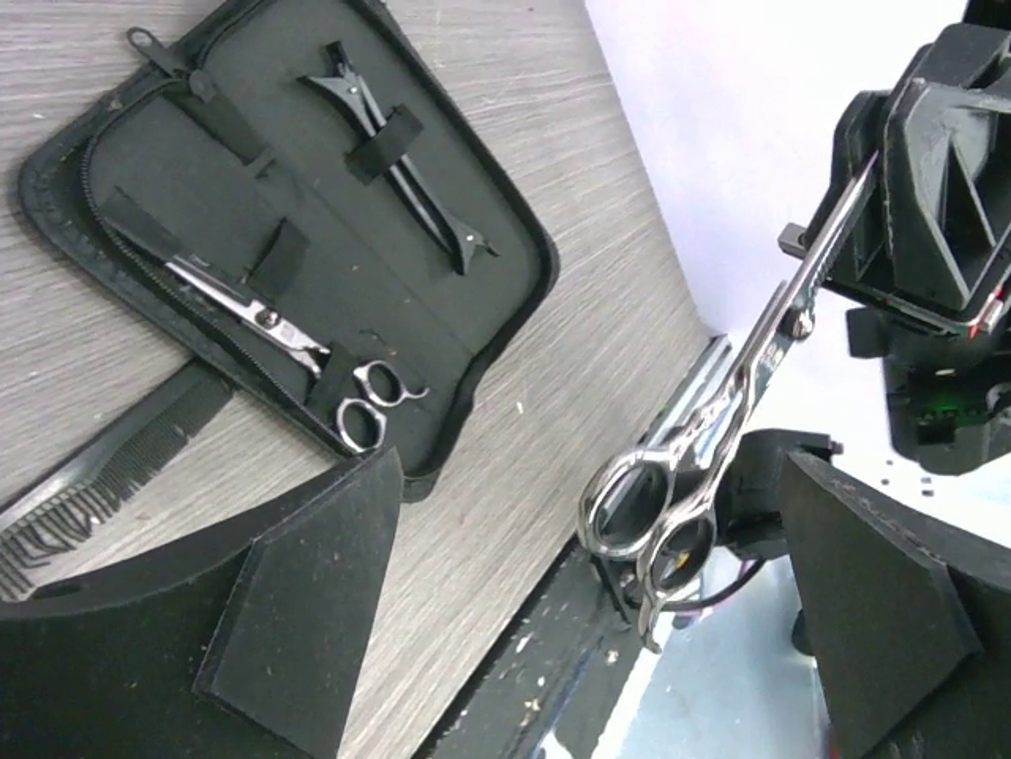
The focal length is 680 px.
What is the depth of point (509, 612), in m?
0.404
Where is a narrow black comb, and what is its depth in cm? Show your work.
Location: (40, 525)
Edges: (60, 466), (102, 522)
Apparent size = √((102 − 60)² + (522 − 466)²) = 70 px
Actual size ≈ 2.3 cm
Depth = focal length × actual size / apparent size = 680 × 2.3 / 70 = 22.3 cm
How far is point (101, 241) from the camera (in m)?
0.244
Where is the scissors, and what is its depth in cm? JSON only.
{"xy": [239, 304], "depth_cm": 28.4}
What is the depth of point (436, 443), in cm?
37.2
